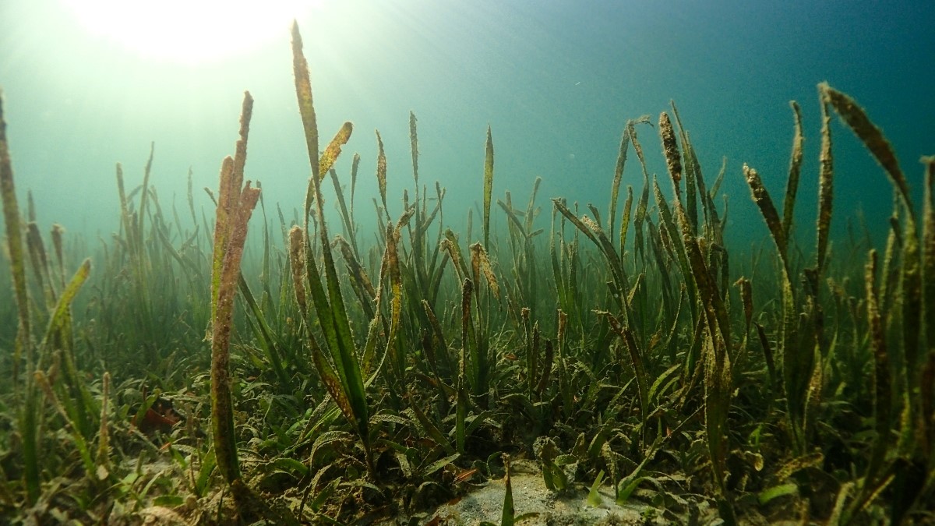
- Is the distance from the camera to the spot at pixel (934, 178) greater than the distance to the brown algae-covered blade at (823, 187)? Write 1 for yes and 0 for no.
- 0
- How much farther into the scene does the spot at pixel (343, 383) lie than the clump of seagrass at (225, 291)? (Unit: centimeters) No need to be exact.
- approx. 9 cm
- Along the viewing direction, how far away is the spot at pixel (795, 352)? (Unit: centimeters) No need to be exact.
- approx. 59 cm
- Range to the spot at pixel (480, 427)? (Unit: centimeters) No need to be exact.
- approx. 78 cm
